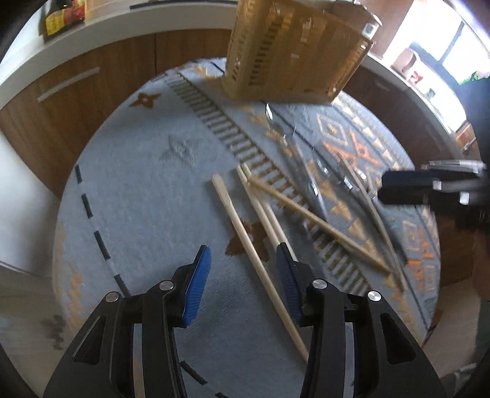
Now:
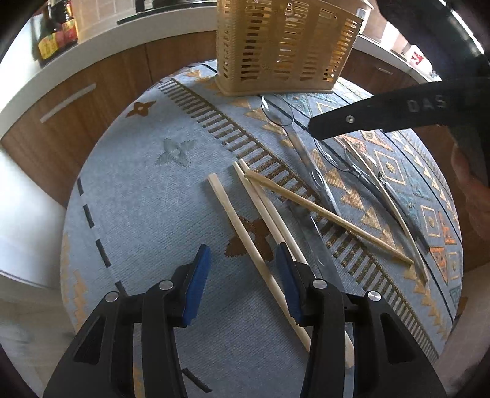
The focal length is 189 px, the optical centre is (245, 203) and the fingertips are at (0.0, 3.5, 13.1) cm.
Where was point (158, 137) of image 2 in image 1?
[163, 131]
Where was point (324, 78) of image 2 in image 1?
[326, 91]
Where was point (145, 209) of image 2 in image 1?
[148, 204]
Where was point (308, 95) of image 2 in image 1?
[309, 106]
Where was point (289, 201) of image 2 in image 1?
[286, 207]
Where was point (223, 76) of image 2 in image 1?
[231, 78]
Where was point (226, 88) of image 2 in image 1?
[232, 90]
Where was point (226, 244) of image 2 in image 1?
[226, 244]
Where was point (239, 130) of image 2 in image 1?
[243, 134]
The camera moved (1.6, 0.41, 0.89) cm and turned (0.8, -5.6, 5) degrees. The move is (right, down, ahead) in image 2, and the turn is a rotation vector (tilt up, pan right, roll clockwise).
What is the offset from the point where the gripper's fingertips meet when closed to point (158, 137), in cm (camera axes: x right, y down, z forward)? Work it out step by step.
In image 1: (163, 131)
Lens distortion: noticeable, but triangulation still works here
Corrected for the turn = (163, 131) rotated by (-0.8, 5.6, -5) degrees = (179, 143)
Shift in x = 179 - 158 = 21 px
Pixels from centre = 179 - 245 = -66 px
Depth = (focal length · move right - pixels from centre · move ahead) / shift = (189 · 1.6 - (-66) · 0.89) / 21 = (302.4 - (-58.74)) / 21 = 361.14 / 21 = 17.2 cm
Right of the camera ≈ -9.0 cm
Down from the camera ≈ -6.9 cm
Offset = (right, down, depth) - fingertips = (-9.0, -6.9, 17.2) - (0.0, 3.5, 13.1) = (-9.0, -10.4, 4.1) cm
Is that point where the fingertips would close? no
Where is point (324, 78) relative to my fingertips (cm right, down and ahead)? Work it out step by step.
In image 1: (326, 91)
Lens distortion: too large to triangulate
Depth by eye ≈ 21.4 cm
Right of the camera ≈ 11.6 cm
Down from the camera ≈ -18.3 cm
Offset = (right, down, depth) - fingertips = (11.6, -18.3, 21.4) - (0.0, 3.5, 13.1) = (11.6, -21.8, 8.3) cm
Is that point where the fingertips would close? no
